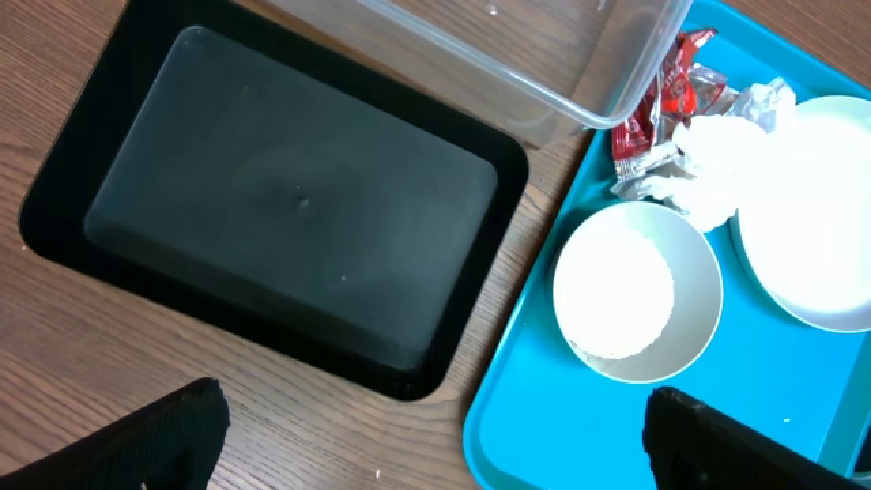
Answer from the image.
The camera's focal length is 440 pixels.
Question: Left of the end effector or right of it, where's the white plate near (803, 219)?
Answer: Right.

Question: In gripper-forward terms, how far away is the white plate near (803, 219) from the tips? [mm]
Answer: 264 mm.

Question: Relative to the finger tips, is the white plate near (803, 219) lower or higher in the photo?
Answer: Higher.

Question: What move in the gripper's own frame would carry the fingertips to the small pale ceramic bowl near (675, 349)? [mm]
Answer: Right by 168 mm; down by 129 mm; forward by 176 mm.

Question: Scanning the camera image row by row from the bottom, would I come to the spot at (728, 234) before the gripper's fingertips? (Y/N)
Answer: N.

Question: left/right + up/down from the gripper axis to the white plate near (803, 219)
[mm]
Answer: Right by 302 mm; down by 66 mm.

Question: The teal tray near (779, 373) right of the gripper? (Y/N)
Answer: Y.

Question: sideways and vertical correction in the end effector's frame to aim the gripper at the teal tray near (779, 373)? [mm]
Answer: Right by 277 mm; down by 175 mm.

